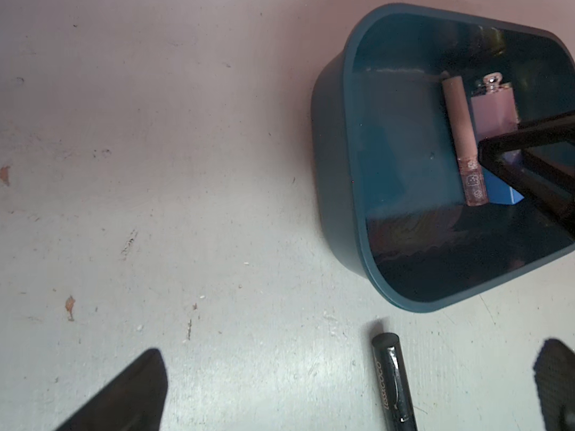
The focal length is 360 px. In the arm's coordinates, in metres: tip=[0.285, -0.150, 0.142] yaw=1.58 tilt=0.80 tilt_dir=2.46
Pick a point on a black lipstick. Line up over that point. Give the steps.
Black lipstick: pixel (396, 407)
Spot straight below the gripper: (214, 287)
Error right in the image ≈ 0.120 m
Error up in the image ≈ -0.085 m
Image right, in the arm's axes = (cos(yaw), sin(yaw)) = (cos(1.58), sin(1.58)) = (-0.009, 1.000)
Image up, in the arm's axes = (-sin(yaw), cos(yaw)) = (-1.000, -0.009)
Move = error right × image right + error up × image up = 0.120 × (-0.009, 1.000) + (-0.085) × (-1.000, -0.009) = (0.084, 0.121) m
Goal = tip + move = (0.285, -0.150) + (0.084, 0.121) = (0.369, -0.029) m
Distance to move = √(0.084² + 0.121²) = 0.147 m
Already lined up (within 0.02 m)? 0.147 ≥ 0.02, so no
